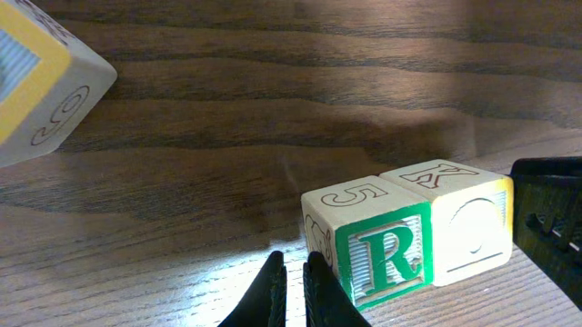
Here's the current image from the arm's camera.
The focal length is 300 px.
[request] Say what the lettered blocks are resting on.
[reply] a dark wood-grain surface
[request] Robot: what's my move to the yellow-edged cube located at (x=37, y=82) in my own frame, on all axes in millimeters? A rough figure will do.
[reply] 45mm to the left / 62mm up / 17mm back
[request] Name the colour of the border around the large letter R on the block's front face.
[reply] The border around the R is green.
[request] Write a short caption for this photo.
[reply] Alphabet blocks on a wooden tabletop
